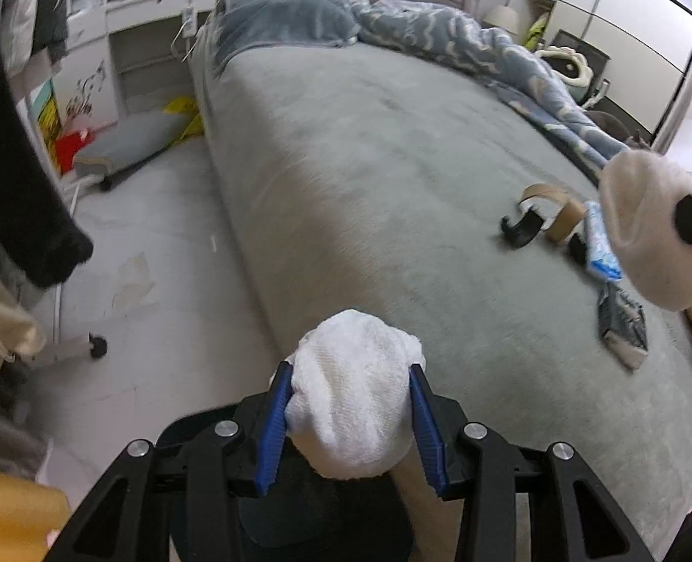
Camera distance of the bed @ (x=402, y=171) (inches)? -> 11.0 in
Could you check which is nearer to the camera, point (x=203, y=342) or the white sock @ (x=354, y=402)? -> the white sock @ (x=354, y=402)
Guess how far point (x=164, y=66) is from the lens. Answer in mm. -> 1077 mm
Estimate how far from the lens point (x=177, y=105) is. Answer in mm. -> 1106 mm
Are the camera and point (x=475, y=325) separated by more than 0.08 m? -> yes
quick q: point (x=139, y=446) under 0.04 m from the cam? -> no
